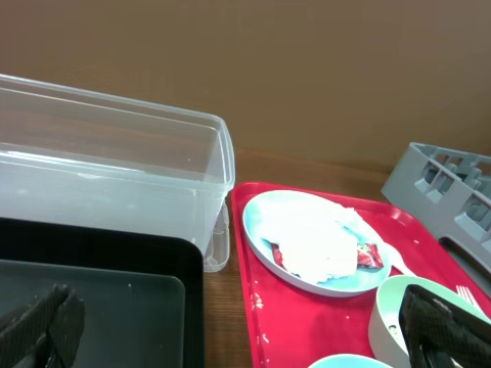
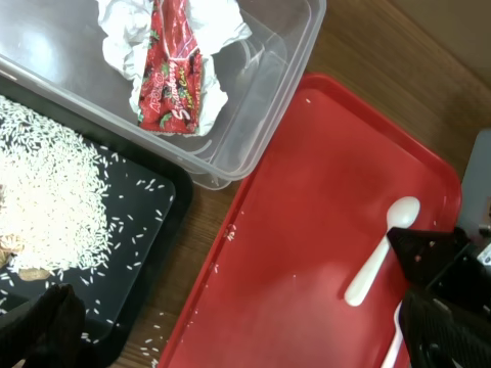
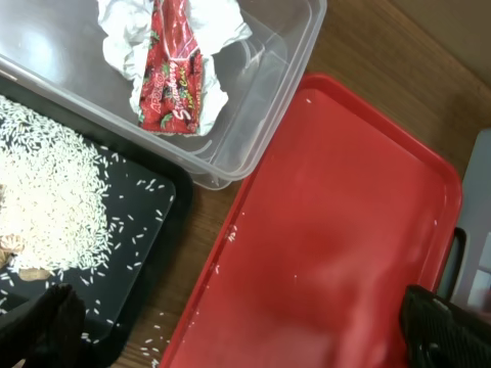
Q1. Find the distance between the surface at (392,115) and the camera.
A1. It's roughly 439 mm from the lens.

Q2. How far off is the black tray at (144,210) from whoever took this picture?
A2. It's about 319 mm away.

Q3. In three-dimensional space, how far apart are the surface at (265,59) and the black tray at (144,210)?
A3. 209 mm or so.

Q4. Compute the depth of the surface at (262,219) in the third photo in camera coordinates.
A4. The depth is 364 mm.

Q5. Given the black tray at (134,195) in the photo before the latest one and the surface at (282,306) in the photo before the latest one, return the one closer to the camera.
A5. The black tray at (134,195) in the photo before the latest one, it seems.

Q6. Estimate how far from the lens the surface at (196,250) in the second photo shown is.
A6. It's about 338 mm away.

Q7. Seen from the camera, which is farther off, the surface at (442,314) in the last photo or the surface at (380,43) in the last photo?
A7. The surface at (380,43) in the last photo is more distant.

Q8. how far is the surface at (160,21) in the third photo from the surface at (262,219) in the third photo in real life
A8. Just about 216 mm.

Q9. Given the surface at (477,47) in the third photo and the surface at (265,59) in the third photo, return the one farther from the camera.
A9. The surface at (477,47) in the third photo is further away.

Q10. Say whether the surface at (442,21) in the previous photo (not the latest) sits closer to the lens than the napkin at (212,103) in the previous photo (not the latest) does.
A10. No

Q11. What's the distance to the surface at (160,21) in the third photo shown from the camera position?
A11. 290 mm, roughly.

